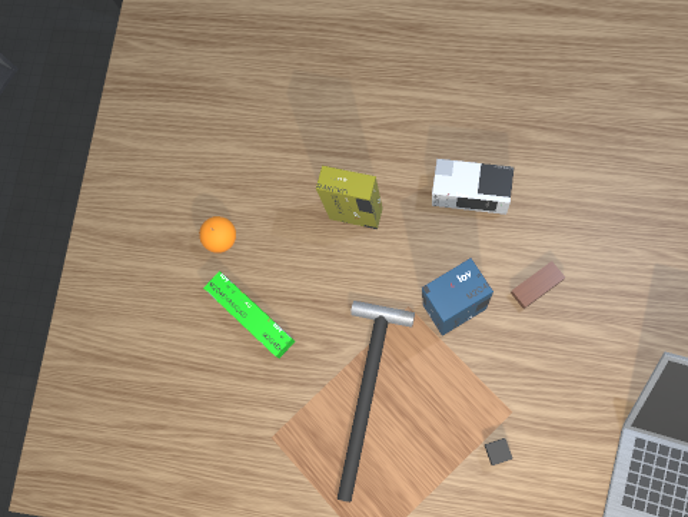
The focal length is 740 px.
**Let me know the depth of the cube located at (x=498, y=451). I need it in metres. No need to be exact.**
approx. 1.2m

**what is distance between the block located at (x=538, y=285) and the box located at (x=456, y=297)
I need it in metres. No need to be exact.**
approx. 0.2m

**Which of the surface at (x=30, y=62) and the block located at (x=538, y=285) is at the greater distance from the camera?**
the surface at (x=30, y=62)

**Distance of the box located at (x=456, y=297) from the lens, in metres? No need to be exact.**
approx. 1.2m

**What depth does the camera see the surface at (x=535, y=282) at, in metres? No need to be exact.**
approx. 1.3m

